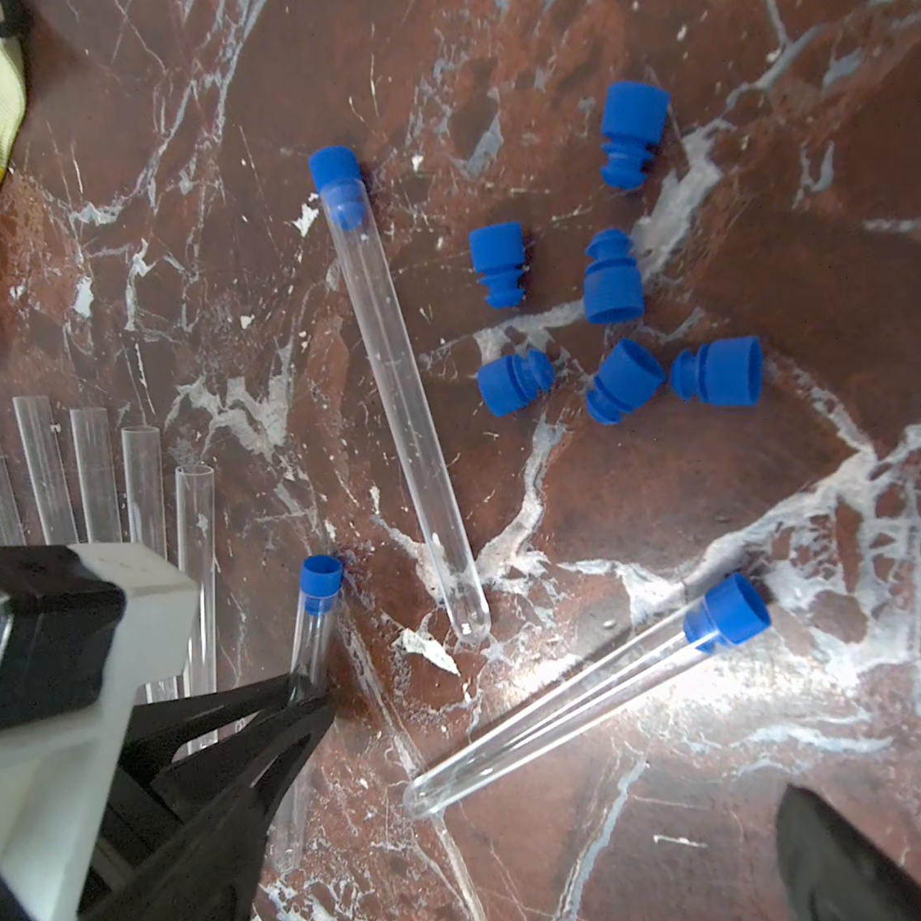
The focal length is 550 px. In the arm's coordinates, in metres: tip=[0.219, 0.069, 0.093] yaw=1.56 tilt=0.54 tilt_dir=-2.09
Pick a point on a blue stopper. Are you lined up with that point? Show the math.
Blue stopper: at (634, 104)
Where the gripper would land: (650, 614)
Gap right in the image ≈ -0.007 m
Gap up in the image ≈ 0.128 m
Image right, in the arm's axes = (cos(yaw), sin(yaw)) = (cos(1.56), sin(1.56)) = (0.011, 1.000)
Image up, in the arm's axes = (-sin(yaw), cos(yaw)) = (-1.000, 0.011)
Move = gap right × image right + gap up × image up = -0.007 × (0.011, 1.000) + 0.128 × (-1.000, 0.011) = (-0.128, -0.006) m
Target = tip + move = (0.219, 0.069) + (-0.128, -0.006) = (0.091, 0.063) m
Distance to move = √((-0.128)² + (-0.006)²) = 0.128 m
Lined up (within 0.02 m)? 0.128 ≥ 0.02, so no
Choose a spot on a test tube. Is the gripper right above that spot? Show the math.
Test tube: at (333, 165)
Where the gripper would land: (650, 614)
Gap right in the image ≈ -0.106 m
Gap up in the image ≈ 0.129 m
Image right, in the arm's axes = (cos(yaw), sin(yaw)) = (cos(1.56), sin(1.56)) = (0.011, 1.000)
Image up, in the arm's axes = (-sin(yaw), cos(yaw)) = (-1.000, 0.011)
Move = gap right × image right + gap up × image up = -0.106 × (0.011, 1.000) + 0.129 × (-1.000, 0.011) = (-0.130, -0.105) m
Target = tip + move = (0.219, 0.069) + (-0.130, -0.105) = (0.089, -0.036) m
Distance to move = √((-0.130)² + (-0.105)²) = 0.167 m
Lined up (within 0.02 m)? 0.167 ≥ 0.02, so no
